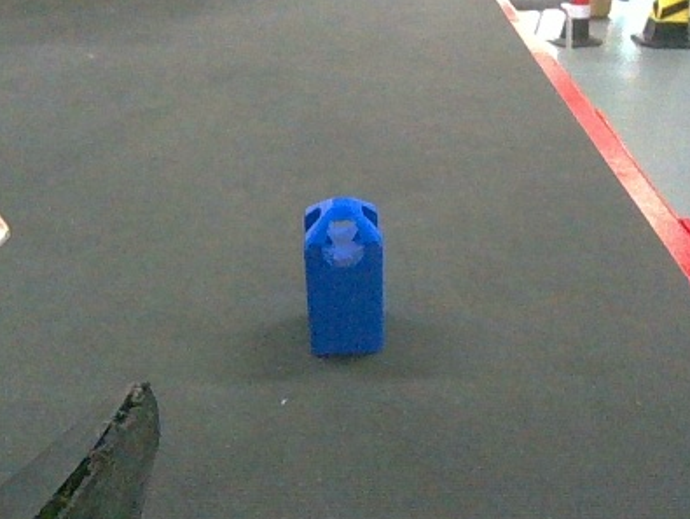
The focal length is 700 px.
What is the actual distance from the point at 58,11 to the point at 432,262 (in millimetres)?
1072

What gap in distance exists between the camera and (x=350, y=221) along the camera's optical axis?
40.1 cm

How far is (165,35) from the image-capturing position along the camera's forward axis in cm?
112.9

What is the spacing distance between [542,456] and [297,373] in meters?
0.15

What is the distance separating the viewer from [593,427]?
14.90 inches

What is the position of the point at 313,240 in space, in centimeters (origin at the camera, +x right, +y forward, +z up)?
(-1.8, 39.6, 1.1)

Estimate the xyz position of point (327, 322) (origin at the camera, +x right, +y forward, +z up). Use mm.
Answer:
(-10, 422, -38)

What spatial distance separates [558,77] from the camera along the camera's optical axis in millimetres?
910

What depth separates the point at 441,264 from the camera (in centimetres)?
52.6

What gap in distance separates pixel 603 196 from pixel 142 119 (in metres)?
0.52

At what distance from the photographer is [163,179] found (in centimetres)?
67.2

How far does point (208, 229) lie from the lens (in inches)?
23.03

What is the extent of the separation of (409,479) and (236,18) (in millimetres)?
1040

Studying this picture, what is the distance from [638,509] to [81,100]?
782 millimetres

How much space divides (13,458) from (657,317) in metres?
0.40

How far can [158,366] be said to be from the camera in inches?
17.13

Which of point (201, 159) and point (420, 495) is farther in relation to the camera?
point (201, 159)

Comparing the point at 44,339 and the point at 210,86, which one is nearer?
the point at 44,339

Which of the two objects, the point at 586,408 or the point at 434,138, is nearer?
the point at 586,408

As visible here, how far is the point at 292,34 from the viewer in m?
1.13

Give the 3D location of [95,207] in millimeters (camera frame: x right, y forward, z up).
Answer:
(-221, 625, 47)

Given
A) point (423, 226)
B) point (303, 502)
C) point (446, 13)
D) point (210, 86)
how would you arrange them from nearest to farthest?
point (303, 502)
point (423, 226)
point (210, 86)
point (446, 13)

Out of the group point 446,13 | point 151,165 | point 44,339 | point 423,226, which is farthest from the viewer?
point 446,13
